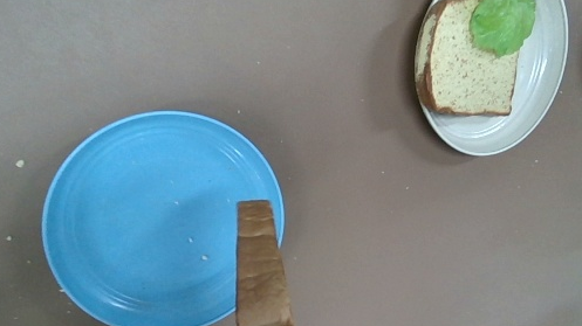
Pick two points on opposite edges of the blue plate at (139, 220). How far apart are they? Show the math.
True size ≈ 19.6 cm
Edge pixels: (94, 315), (224, 125)
Apparent size = √((224 - 94)² + (315 - 125)²) = 230 px
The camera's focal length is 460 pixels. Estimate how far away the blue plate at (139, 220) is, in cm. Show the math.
Distance from the camera = focal length · true size / apparent size = 460 · 19.6 / 230 = 39.2 cm
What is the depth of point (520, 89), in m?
0.510
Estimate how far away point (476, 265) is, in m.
0.579
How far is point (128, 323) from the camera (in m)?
0.400
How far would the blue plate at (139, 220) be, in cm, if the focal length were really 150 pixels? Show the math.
Distance from the camera = focal length · true size / apparent size = 150 · 19.6 / 230 = 12.8 cm
